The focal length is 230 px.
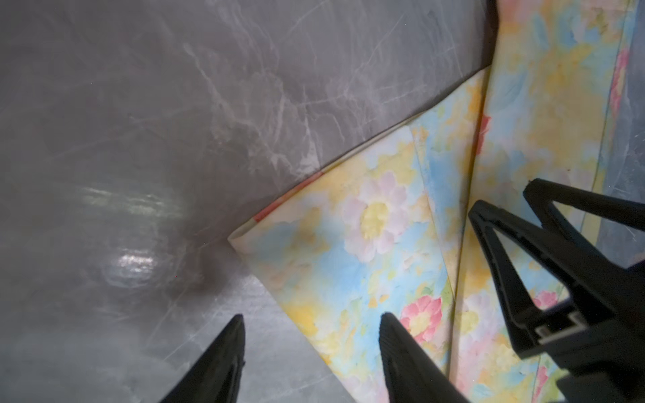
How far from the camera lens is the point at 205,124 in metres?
0.095

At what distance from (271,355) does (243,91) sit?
131 mm

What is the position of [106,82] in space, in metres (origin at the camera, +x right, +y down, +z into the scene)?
(-0.074, -0.038, 0.081)

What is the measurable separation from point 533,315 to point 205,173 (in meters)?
0.180

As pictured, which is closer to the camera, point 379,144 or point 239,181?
point 239,181

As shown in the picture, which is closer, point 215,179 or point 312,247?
point 215,179

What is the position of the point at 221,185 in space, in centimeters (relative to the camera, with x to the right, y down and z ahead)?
(-4.2, -0.5, 10.2)

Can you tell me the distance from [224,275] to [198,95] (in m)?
0.076

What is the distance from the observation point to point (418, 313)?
17.2cm

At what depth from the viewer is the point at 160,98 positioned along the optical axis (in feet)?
0.287

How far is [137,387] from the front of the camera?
0.104 m

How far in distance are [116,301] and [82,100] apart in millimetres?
74

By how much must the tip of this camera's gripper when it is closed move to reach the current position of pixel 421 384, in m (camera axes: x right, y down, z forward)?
(0.030, -0.003, -0.032)

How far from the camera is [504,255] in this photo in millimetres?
140

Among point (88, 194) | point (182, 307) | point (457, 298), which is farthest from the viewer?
point (457, 298)

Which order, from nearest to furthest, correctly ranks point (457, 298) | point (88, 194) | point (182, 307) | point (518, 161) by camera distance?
point (88, 194), point (182, 307), point (518, 161), point (457, 298)

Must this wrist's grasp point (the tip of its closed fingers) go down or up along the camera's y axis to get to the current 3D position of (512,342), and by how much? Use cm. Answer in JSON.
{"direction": "down", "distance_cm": 2.5}

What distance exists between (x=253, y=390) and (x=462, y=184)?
184 millimetres

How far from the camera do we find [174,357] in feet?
0.355

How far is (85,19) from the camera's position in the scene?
0.248 ft

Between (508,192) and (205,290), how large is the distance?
0.207m

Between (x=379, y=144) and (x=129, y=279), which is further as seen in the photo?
(x=379, y=144)

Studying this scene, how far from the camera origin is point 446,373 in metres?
0.203

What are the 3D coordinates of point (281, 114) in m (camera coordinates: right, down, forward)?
(-0.016, -0.036, 0.106)

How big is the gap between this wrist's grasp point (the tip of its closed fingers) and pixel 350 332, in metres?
0.069

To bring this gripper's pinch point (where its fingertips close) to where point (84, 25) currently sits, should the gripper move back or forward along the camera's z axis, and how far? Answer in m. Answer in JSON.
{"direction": "back", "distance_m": 0.018}

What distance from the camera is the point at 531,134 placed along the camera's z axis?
15.9cm
